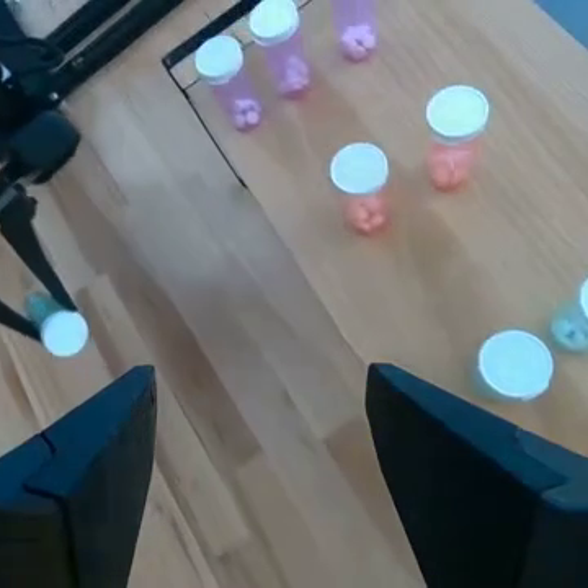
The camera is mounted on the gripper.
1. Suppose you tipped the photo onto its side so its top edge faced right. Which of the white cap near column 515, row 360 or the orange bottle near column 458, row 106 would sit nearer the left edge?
the white cap
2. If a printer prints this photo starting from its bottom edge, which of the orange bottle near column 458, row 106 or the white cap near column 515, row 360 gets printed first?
the white cap
